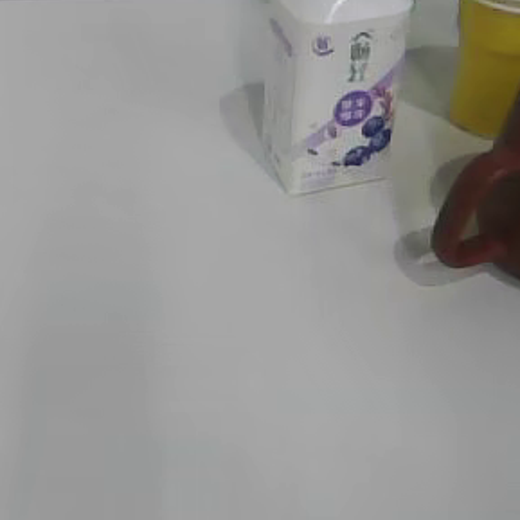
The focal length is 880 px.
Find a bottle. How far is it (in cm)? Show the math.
Location: (339, 27)
Edges: (267, 79), (396, 87)
Apparent size = √((396 - 267)² + (87 - 79)²) = 129 px
Actual size ≈ 6.2 cm
Distance = focal length × actual size / apparent size = 880 × 6.2 / 129 = 42.3 cm
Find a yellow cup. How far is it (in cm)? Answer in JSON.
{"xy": [511, 33], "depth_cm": 43.1}
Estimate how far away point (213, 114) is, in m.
0.507
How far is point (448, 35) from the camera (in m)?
0.553
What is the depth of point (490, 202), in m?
0.390
